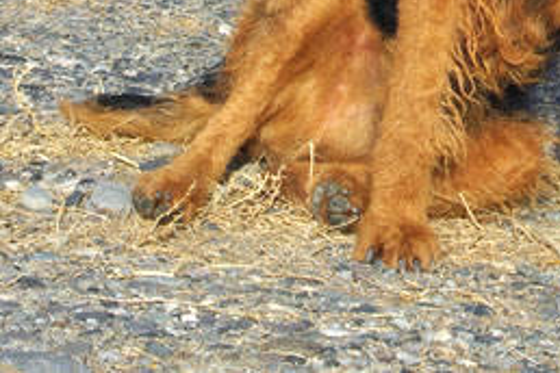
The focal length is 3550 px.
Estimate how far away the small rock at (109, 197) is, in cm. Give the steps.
Endpoints: (87, 201), (131, 201)
Real span: about 10.4 cm
Span in the image = 131 - 87 = 44 px
Depth = focal length * real span / span in the image = 3550 * 10.4 / 44 = 839.1 cm
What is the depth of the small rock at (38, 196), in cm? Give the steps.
Endpoints: (19, 197), (53, 197)
Real span: about 7.8 cm
Span in the image = 53 - 19 = 34 px
Depth = focal length * real span / span in the image = 3550 * 7.8 / 34 = 814.4 cm
